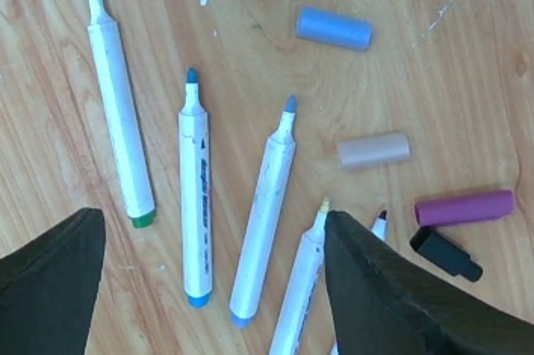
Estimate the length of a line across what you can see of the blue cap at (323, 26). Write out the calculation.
Physical size ≈ 3.1 cm
Edges: (297, 20), (370, 38)
Size in pixels = √((370 − 297)² + (38 − 20)²) = 75 px
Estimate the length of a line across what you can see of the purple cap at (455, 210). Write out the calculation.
Physical size ≈ 4.3 cm
Edges: (417, 216), (512, 202)
Size in pixels = √((512 − 417)² + (216 − 202)²) = 96 px
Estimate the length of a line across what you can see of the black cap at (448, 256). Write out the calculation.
Physical size ≈ 3.6 cm
Edges: (416, 234), (480, 277)
Size in pixels = √((480 − 416)² + (277 − 234)²) = 77 px
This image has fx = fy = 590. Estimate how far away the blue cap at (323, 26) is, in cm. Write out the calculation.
Distance = focal length × physical size ÷ size in pixels = 590 × 3.1 ÷ 75 = 24.4 cm
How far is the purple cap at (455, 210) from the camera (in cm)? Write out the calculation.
Distance = focal length × physical size ÷ size in pixels = 590 × 4.3 ÷ 96 = 26.4 cm
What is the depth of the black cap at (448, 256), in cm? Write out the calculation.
Distance = focal length × physical size ÷ size in pixels = 590 × 3.6 ÷ 77 = 27.6 cm
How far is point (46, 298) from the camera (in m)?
0.105
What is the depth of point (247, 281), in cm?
27.4
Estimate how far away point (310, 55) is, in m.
0.257
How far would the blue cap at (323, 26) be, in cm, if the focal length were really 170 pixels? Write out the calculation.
Distance = focal length × physical size ÷ size in pixels = 170 × 3.1 ÷ 75 = 7.0 cm
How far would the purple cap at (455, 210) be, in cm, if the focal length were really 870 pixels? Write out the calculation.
Distance = focal length × physical size ÷ size in pixels = 870 × 4.3 ÷ 96 = 39.0 cm
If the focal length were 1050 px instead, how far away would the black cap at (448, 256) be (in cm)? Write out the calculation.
Distance = focal length × physical size ÷ size in pixels = 1050 × 3.6 ÷ 77 = 49.1 cm
